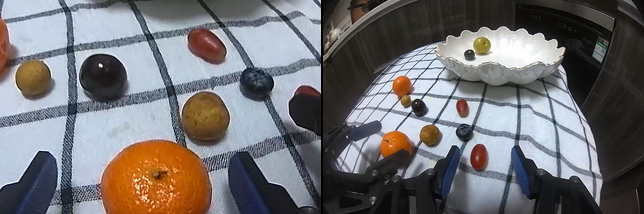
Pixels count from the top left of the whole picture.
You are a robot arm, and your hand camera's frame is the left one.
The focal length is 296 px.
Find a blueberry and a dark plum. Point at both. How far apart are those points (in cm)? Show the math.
Blueberry: pixel (257, 82), depth ≈ 17.0 cm
Dark plum: pixel (103, 77), depth ≈ 16.8 cm
Offset in the image plane ≈ 9.2 cm
Depth offset = 17.0 - 16.8 = 0.2 cm
Total distance = √(offset in the image plane² + depth offset²) = √(9.2² + 0.2²) = 9.2 cm
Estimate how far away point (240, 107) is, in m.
0.173
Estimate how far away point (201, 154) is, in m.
0.152
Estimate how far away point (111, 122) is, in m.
0.168
